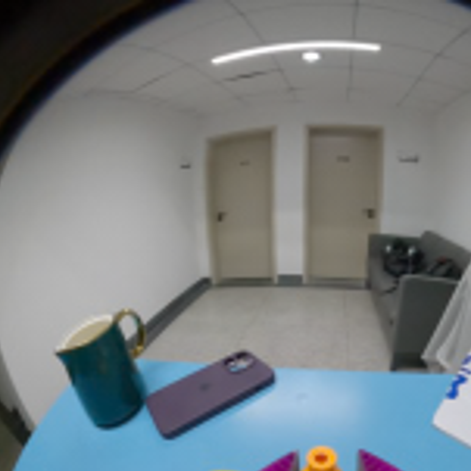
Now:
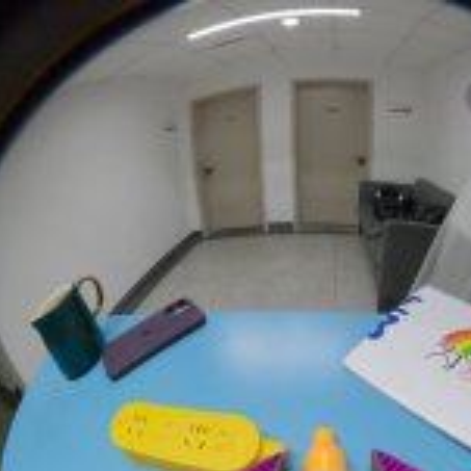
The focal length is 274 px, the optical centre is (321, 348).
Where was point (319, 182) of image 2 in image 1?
[329, 235]
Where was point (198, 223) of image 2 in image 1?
[207, 269]
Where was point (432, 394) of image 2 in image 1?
out of view
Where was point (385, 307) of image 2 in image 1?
[401, 363]
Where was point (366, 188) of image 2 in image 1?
[376, 242]
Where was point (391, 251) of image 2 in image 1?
[407, 306]
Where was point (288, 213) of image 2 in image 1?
[298, 266]
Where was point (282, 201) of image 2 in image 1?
[292, 252]
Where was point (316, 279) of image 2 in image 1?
[328, 333]
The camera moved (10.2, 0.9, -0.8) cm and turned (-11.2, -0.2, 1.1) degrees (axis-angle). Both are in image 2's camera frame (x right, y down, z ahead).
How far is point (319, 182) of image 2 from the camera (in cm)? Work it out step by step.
Same point in image 1: (329, 235)
Lens distortion: too large to triangulate
Depth by eye ≈ 292.0 cm
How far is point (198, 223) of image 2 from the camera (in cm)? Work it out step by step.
Same point in image 1: (207, 269)
Lens distortion: too large to triangulate
Depth by eye ≈ 314.2 cm
